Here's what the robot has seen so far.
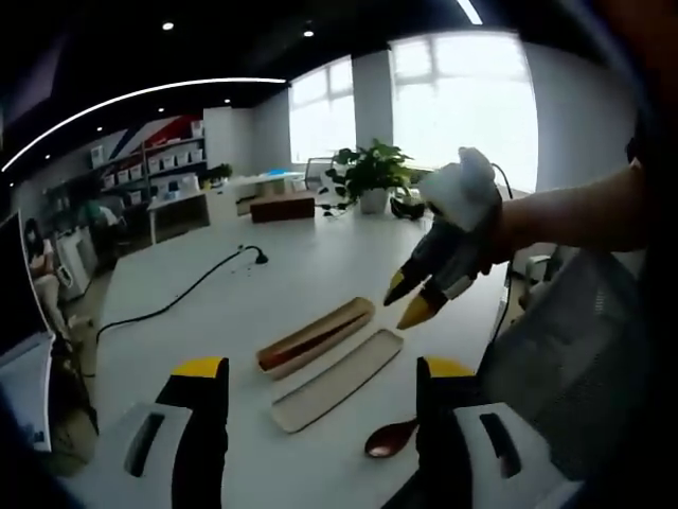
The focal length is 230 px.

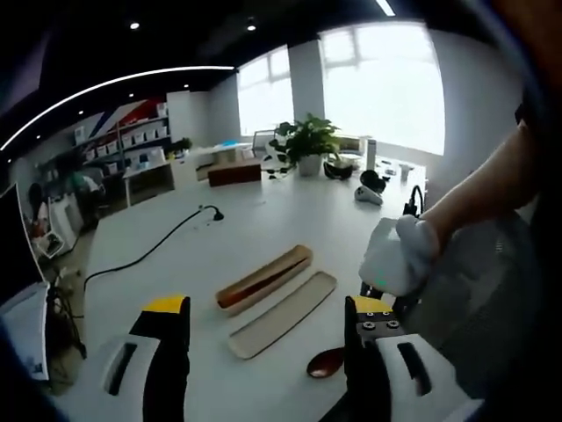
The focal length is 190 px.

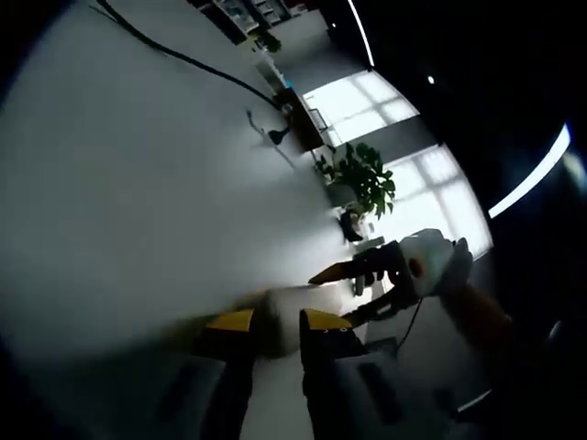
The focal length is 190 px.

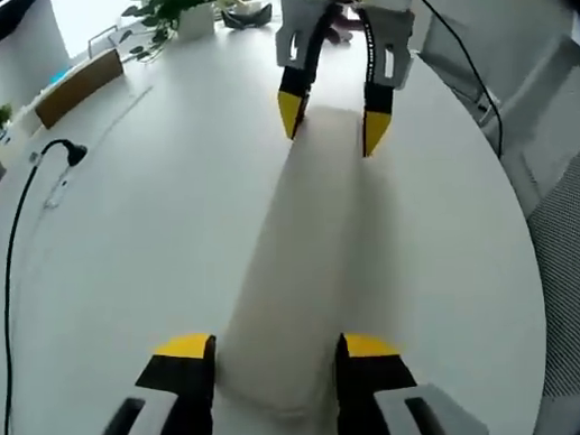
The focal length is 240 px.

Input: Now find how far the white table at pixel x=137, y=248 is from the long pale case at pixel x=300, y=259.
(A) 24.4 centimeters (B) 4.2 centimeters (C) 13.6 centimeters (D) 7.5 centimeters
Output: C
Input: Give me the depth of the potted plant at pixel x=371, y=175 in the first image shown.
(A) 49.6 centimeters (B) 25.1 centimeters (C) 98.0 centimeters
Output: C
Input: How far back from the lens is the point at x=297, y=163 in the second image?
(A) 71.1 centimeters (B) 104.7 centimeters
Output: B
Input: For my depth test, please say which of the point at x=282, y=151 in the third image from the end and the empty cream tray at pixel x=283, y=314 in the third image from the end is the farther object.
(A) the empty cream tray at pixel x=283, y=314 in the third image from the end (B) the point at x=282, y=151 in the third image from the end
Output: B
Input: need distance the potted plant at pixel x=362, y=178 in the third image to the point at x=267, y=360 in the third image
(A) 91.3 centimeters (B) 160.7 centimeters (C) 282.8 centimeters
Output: A
